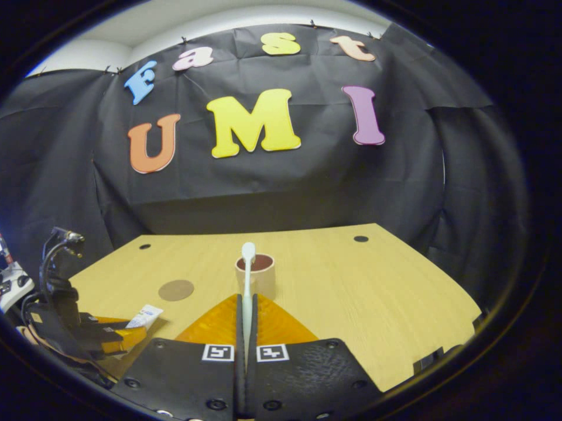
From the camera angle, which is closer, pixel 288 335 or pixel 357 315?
pixel 288 335

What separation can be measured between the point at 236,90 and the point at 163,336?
0.92 metres

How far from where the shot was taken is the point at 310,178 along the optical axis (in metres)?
0.67

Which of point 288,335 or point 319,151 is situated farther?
point 319,151

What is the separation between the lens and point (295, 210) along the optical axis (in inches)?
27.94

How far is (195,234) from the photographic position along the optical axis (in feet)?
2.40

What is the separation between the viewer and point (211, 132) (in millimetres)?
650

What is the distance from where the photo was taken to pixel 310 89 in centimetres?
60.3

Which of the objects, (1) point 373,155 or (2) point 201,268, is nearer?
(2) point 201,268

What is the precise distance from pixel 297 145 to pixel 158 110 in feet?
2.20

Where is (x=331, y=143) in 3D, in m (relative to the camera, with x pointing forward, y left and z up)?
(0.638, -0.193, 0.276)

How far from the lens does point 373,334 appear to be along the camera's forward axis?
221 mm

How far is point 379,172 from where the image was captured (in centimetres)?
65.6

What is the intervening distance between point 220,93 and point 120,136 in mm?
572

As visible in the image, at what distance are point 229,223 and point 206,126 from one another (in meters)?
0.46

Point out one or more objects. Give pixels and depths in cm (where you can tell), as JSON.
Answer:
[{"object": "toothbrush", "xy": [247, 286]}, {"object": "wall", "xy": [280, 187], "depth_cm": 68.2}]

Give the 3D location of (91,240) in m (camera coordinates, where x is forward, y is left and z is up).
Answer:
(0.574, 0.949, -0.172)

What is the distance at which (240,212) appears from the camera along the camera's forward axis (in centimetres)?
71.0
